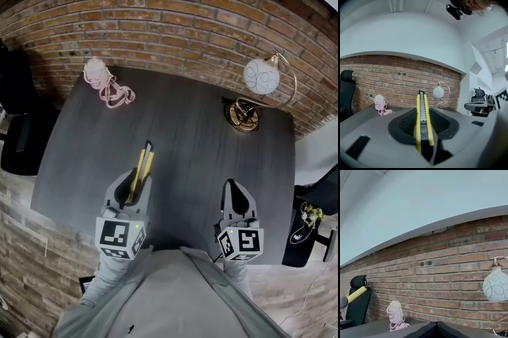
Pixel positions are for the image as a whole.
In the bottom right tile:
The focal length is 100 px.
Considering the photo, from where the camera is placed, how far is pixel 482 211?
0.48 m

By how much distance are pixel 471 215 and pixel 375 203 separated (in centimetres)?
116.6

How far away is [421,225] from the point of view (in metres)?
0.68

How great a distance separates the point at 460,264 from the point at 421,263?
0.31 metres

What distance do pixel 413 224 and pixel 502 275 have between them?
0.62 m

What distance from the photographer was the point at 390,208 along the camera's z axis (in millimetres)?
949

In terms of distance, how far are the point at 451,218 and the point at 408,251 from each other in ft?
1.54

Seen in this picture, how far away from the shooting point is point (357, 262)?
1594 millimetres

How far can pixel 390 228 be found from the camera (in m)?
0.88

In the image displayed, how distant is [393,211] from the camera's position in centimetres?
90.4

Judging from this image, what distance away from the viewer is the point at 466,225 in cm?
64.1

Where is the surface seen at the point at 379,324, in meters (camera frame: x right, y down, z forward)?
(-0.342, 0.489, 0.609)

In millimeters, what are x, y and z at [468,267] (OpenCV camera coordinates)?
(269, 74, 571)

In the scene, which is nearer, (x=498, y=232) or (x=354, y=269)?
(x=498, y=232)

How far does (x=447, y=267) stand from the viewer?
654 mm

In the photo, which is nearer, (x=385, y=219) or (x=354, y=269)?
(x=385, y=219)

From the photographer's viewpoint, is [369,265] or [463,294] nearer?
[463,294]
